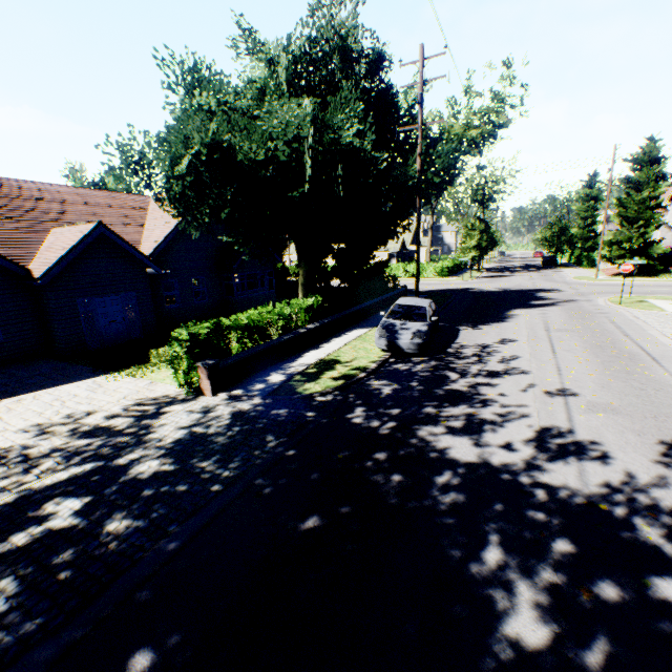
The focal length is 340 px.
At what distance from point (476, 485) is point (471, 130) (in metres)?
40.2

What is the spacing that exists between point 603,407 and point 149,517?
944 cm

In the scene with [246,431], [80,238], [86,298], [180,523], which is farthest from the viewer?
[86,298]

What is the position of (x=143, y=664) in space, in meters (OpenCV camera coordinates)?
(-1.85, 3.15, 3.23)

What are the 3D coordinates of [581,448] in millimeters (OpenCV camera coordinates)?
(4580, 2109, 6277)

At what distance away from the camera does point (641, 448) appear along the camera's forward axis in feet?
20.4

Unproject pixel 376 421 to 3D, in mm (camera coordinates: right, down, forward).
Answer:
(909, 1925, 7559)

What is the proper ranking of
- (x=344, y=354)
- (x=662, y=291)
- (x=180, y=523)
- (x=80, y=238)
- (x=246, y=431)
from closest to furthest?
1. (x=180, y=523)
2. (x=246, y=431)
3. (x=344, y=354)
4. (x=80, y=238)
5. (x=662, y=291)

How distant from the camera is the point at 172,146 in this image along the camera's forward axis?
1365 cm

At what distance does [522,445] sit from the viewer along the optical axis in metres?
6.44

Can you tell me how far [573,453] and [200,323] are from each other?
9.80 m

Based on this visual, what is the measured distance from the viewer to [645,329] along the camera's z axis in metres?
14.2

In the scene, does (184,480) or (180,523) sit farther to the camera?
(184,480)

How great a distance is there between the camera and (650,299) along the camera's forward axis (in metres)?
20.3

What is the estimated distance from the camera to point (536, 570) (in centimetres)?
399

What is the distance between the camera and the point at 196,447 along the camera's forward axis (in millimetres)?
6738

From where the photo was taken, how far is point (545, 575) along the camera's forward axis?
3.92 m

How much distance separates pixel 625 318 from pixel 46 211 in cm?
2839

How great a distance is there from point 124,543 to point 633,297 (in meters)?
27.9

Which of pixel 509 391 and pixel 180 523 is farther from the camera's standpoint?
pixel 509 391

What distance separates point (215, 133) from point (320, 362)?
877 cm

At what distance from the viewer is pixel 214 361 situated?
9203 mm
